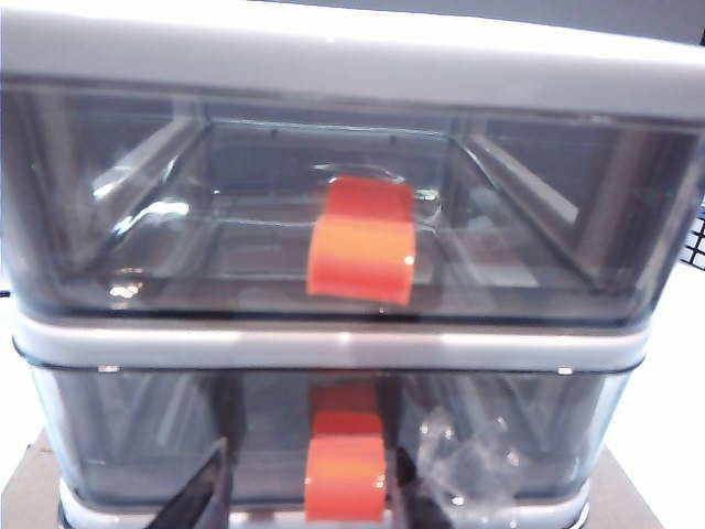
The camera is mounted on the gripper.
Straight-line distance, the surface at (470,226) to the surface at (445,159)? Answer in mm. 15 mm
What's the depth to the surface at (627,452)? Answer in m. 0.345 m
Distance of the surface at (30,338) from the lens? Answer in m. 0.094 m
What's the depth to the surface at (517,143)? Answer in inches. 3.5 in
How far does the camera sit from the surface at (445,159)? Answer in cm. 9.2 cm
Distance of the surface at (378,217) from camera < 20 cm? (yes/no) Yes
